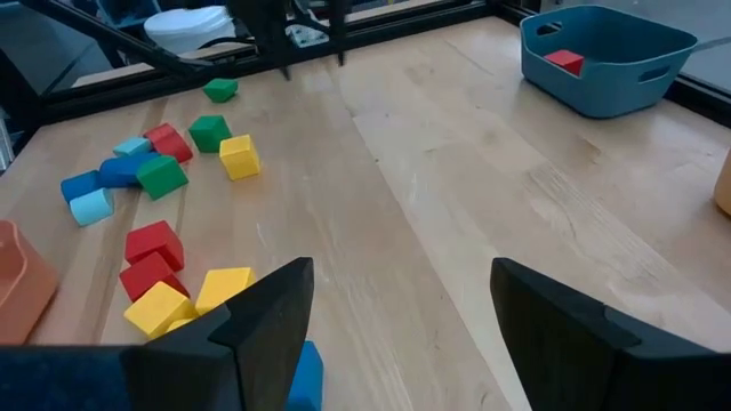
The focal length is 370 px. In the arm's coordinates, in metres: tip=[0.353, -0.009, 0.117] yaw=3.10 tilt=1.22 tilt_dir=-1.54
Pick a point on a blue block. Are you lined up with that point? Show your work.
Blue block: pixel (77, 186)
Where the gripper would land if lowered vertically: below the picture
Offset right in the picture ≈ -0.319 m
Offset up in the picture ≈ 0.218 m
Picture right, in the arm's axes = (cos(yaw), sin(yaw)) = (cos(3.10), sin(3.10)) = (-0.999, 0.042)
Picture up, in the arm's axes = (-sin(yaw), cos(yaw)) = (-0.042, -0.999)
Move = offset right × picture right + offset up × picture up = -0.319 × (-0.999, 0.042) + 0.218 × (-0.042, -0.999) = (0.310, -0.231) m
Target = tip + move = (0.353, -0.009) + (0.310, -0.231) = (0.663, -0.240) m
Distance to move = √(0.310² + (-0.231)²) = 0.387 m
Lined up (within 0.02 m)? 0.387 ≥ 0.02, so no
